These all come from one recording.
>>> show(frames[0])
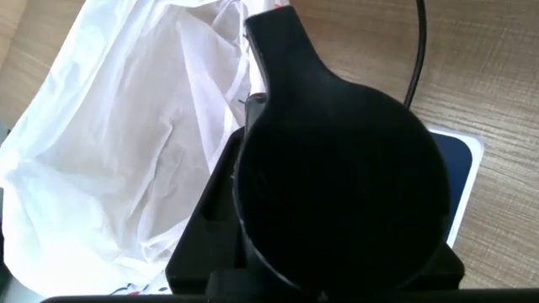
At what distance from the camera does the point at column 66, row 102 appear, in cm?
The distance from the camera to the point at column 66, row 102 is 25.1 cm.

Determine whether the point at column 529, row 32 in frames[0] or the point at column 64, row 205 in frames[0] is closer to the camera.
Of the point at column 529, row 32 in frames[0] and the point at column 64, row 205 in frames[0], the lower depth value goes to the point at column 529, row 32 in frames[0].

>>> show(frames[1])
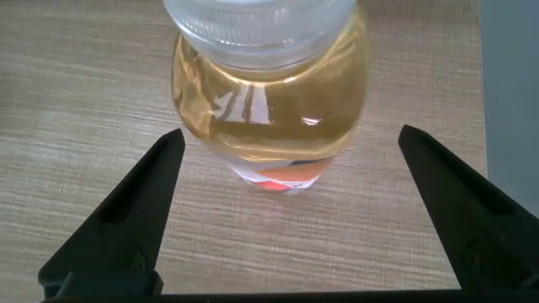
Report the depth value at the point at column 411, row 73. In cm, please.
The picture puts the point at column 411, row 73 at a depth of 22.4 cm.

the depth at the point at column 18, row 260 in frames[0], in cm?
The point at column 18, row 260 in frames[0] has a depth from the camera of 22.0 cm.

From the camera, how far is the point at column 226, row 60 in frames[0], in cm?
The z-distance from the camera to the point at column 226, row 60 in frames[0] is 27.2 cm.

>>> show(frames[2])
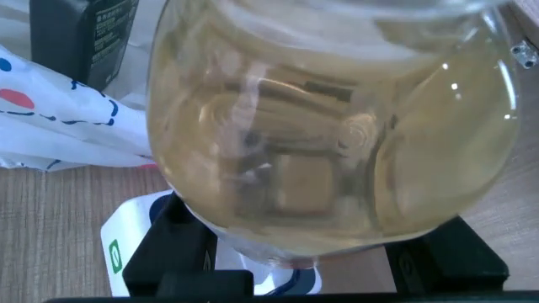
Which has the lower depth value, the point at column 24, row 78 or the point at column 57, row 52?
Comparing the point at column 24, row 78 with the point at column 57, row 52, the nearer to the camera is the point at column 24, row 78.

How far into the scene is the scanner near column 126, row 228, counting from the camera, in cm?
As far as I can tell, the scanner near column 126, row 228 is 14.5 cm from the camera.

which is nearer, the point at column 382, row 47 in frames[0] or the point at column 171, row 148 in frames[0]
The point at column 382, row 47 in frames[0] and the point at column 171, row 148 in frames[0] differ in depth, and the closer of them is the point at column 382, row 47 in frames[0].

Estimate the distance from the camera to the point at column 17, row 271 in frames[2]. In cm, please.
Along the camera's viewing axis, the point at column 17, row 271 in frames[2] is 14.7 cm out.

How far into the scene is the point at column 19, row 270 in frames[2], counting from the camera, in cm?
The picture puts the point at column 19, row 270 in frames[2] at a depth of 14.7 cm.

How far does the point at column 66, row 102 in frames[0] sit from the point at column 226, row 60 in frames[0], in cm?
The actual distance between the point at column 226, row 60 in frames[0] and the point at column 66, row 102 in frames[0] is close to 15.3 cm.

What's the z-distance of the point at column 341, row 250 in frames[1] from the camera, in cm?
The depth of the point at column 341, row 250 in frames[1] is 19.4 cm.

